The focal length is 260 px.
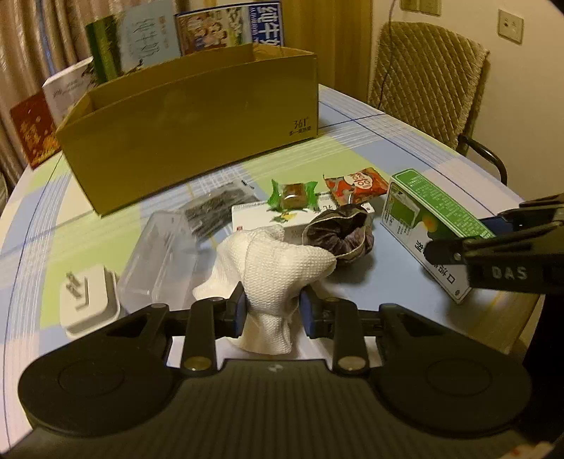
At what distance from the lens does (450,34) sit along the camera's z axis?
0.51 metres

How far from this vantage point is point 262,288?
0.13 meters

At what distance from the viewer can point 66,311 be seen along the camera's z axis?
15.7cm

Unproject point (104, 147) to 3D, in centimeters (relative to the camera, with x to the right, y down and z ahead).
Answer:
(-19.1, -8.5, 24.0)

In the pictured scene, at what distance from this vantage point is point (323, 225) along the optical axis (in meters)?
0.18

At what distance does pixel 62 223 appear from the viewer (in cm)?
28.5

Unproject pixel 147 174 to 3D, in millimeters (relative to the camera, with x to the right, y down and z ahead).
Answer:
(-156, -59, 290)

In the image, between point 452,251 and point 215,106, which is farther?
point 215,106

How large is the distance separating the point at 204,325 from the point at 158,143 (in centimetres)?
25.5

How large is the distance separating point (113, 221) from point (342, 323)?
299 millimetres

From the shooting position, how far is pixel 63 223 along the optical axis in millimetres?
285

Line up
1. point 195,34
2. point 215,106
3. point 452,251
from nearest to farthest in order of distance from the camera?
point 452,251, point 215,106, point 195,34

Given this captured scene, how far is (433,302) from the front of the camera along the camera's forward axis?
6.93 inches

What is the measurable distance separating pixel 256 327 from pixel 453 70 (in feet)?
2.85

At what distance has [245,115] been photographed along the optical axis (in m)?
0.30

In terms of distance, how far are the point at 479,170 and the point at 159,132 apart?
0.44m

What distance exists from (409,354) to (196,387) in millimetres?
55

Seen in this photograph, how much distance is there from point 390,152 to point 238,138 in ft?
0.69

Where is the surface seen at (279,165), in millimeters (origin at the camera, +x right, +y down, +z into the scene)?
(6, -75, 332)

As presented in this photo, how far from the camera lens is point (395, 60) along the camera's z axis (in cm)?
72.8

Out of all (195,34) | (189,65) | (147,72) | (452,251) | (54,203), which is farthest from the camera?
(195,34)

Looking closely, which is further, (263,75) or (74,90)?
(74,90)

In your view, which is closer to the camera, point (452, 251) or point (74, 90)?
point (452, 251)
